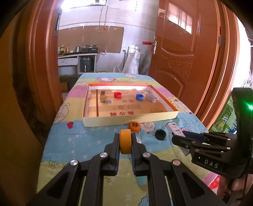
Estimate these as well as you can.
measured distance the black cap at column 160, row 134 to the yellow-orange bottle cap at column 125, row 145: 16.7cm.
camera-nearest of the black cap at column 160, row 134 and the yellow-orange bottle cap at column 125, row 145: The yellow-orange bottle cap.
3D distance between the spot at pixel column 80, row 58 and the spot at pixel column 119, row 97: 161.3cm.
